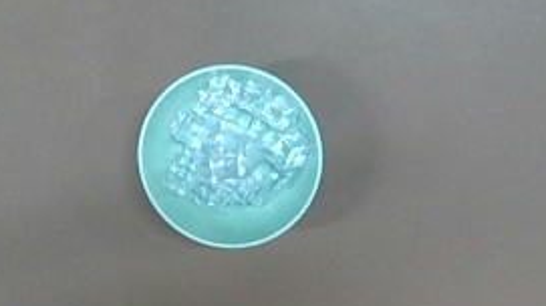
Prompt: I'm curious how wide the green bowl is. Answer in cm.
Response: 13.6 centimeters

